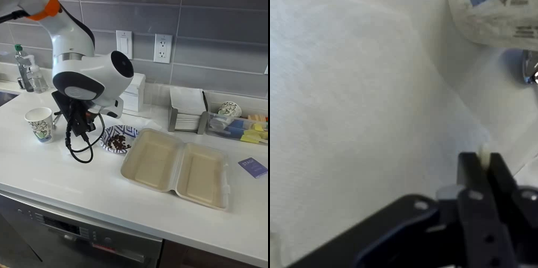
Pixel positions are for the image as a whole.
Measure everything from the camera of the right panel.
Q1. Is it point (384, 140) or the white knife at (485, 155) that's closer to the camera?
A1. the white knife at (485, 155)

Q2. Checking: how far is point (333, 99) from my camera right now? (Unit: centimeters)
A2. approximately 19.2 cm

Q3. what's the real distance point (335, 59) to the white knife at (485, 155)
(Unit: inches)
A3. approximately 3.3 in

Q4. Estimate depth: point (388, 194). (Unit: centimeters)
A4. approximately 22.4 cm

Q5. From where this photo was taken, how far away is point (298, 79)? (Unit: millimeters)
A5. approximately 179 mm

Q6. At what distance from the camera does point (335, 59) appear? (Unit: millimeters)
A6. approximately 189 mm

